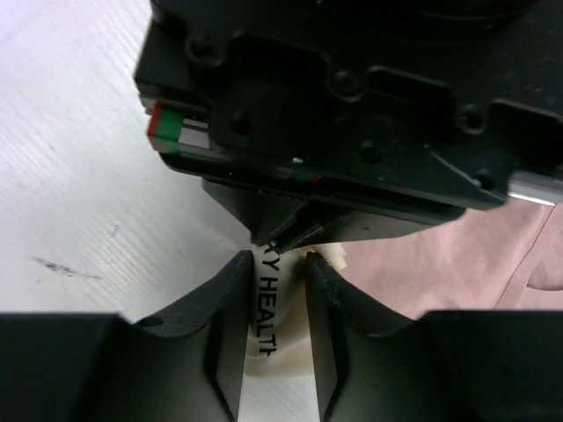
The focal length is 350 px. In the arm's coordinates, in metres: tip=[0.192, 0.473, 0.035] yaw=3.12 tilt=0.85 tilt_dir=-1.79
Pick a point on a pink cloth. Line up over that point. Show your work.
Pink cloth: pixel (497, 258)
Spot straight below the gripper: (272, 253)
Offset right in the image ≈ 0.148 m
Offset up in the image ≈ -0.014 m
Image right, in the arm's axes = (cos(yaw), sin(yaw)) = (cos(3.12), sin(3.12)) = (-1.000, 0.022)
Image up, in the arm's axes = (-sin(yaw), cos(yaw)) = (-0.022, -1.000)
Move = offset right × image right + offset up × image up = 0.148 × (-1.000, 0.022) + (-0.014) × (-0.022, -1.000) = (-0.148, 0.017) m
Target = tip + move = (0.192, 0.473) + (-0.148, 0.017) = (0.044, 0.490) m
Length of the move = √((-0.148)² + 0.017²) = 0.149 m
Already lined up (within 0.02 m)? 0.149 ≥ 0.02, so no
